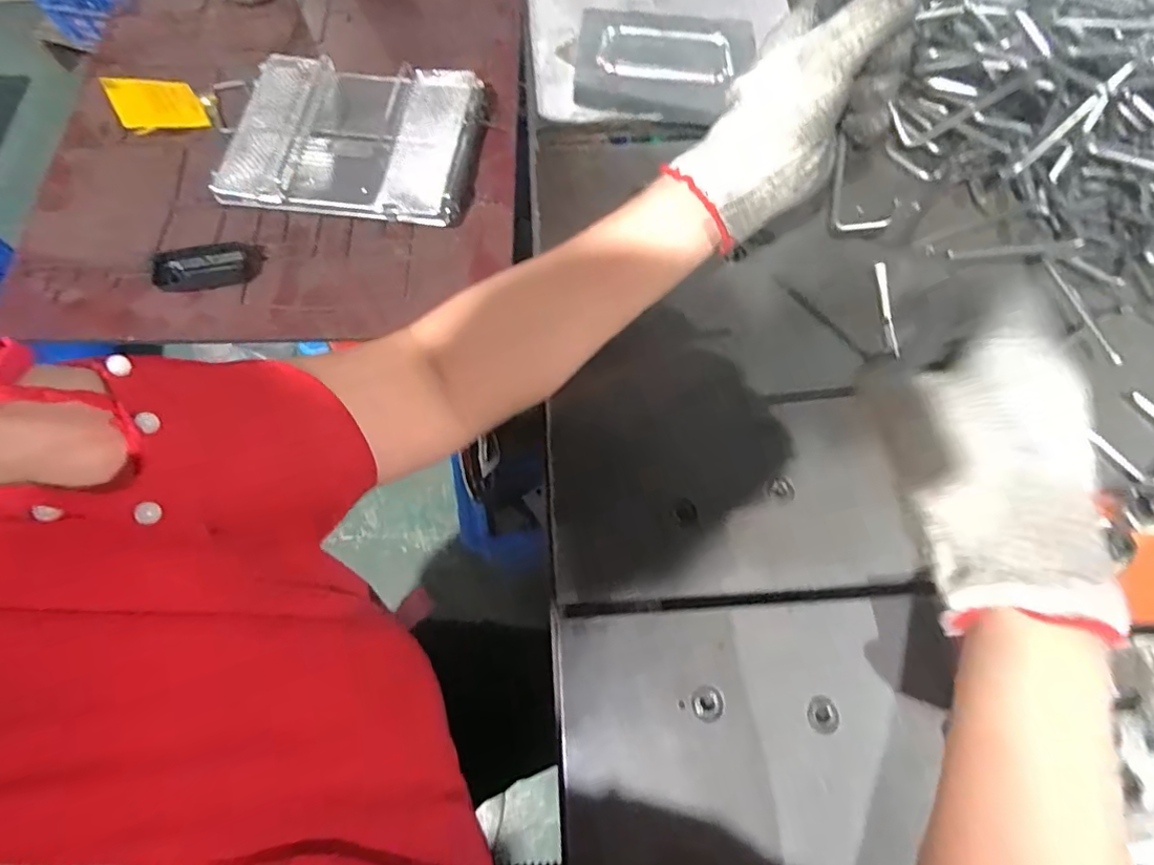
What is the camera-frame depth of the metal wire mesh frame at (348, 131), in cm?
75.5
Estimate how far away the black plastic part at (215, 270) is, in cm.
71.3
